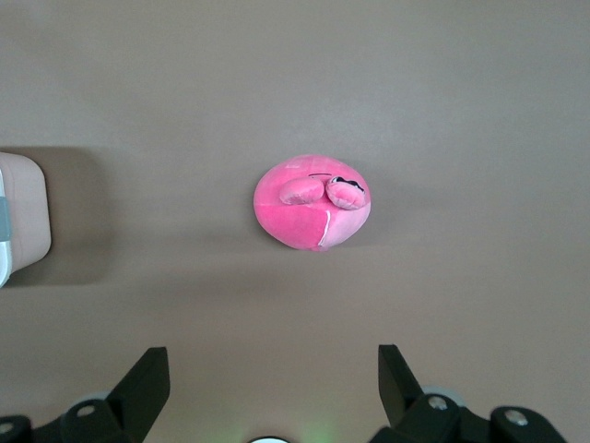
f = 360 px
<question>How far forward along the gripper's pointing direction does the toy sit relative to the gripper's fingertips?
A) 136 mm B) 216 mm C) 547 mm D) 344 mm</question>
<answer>D</answer>
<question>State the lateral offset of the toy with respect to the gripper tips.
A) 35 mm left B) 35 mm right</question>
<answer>B</answer>
